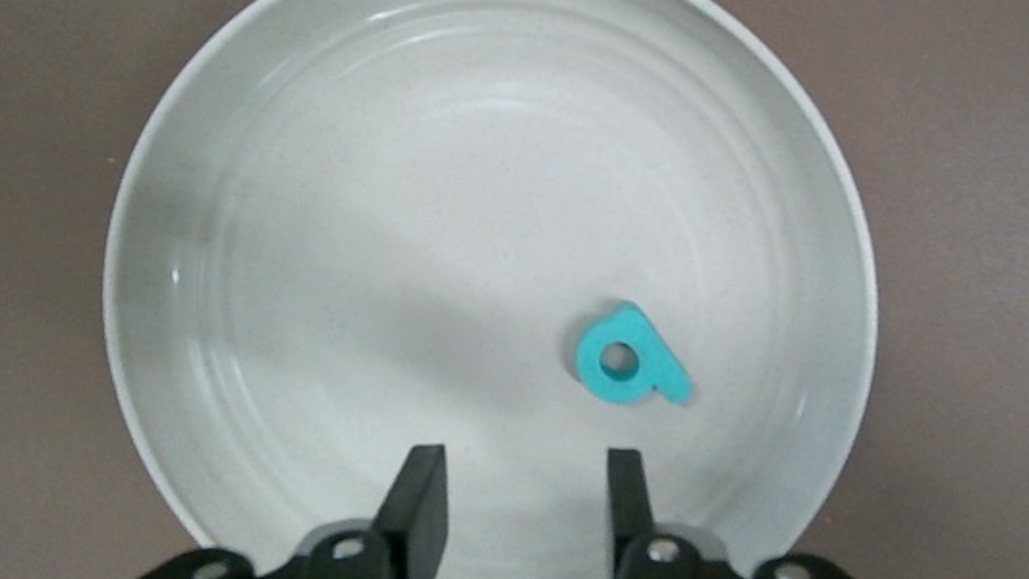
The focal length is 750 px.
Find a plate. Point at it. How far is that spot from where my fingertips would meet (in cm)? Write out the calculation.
Where the fingertips would meet: pixel (529, 495), depth ≈ 16.4 cm
Plate: pixel (464, 143), depth ≈ 20.4 cm
Forward = object depth - fingertip depth = 20.4 - 16.4 = 4.0 cm
Right of the fingertips ≈ -2.0 cm
Down from the fingertips ≈ -8.1 cm
Straight-line distance = sqrt(forward^2 + right^2 + down^2) = sqrt(4.0^2 + (-2.0)^2 + (-8.1)^2) = 9.3 cm
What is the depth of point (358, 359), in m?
0.214
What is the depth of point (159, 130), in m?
0.187
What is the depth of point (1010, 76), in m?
0.204
